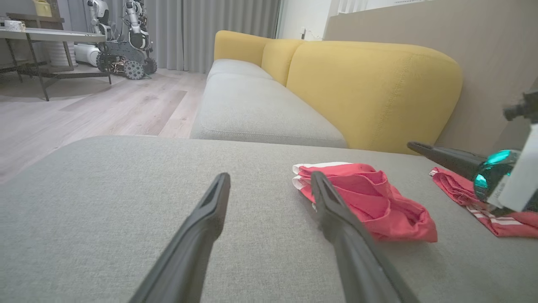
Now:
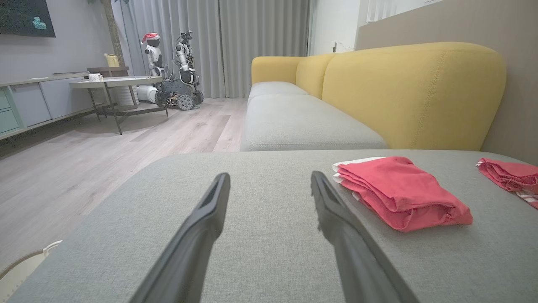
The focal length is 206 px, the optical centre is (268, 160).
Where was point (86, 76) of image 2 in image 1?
[2, 23]
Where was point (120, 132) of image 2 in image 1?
[46, 98]
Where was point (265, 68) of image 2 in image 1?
[229, 44]
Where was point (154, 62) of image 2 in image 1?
[99, 18]
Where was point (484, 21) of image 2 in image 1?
[449, 30]
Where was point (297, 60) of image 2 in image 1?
[264, 41]
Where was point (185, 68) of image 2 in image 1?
[136, 30]
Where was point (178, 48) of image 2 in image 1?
[129, 5]
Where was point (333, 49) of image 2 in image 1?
[302, 35]
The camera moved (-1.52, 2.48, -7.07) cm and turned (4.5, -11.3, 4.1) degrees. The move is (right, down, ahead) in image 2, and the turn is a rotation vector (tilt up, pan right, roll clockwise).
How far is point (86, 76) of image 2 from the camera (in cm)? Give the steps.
Same point in image 1: (2, 23)
Lens distortion: too large to triangulate
Depth ≈ 186.7 cm
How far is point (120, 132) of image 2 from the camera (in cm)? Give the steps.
Same point in image 1: (46, 98)
Lens distortion: too large to triangulate
Depth ≈ 182.7 cm
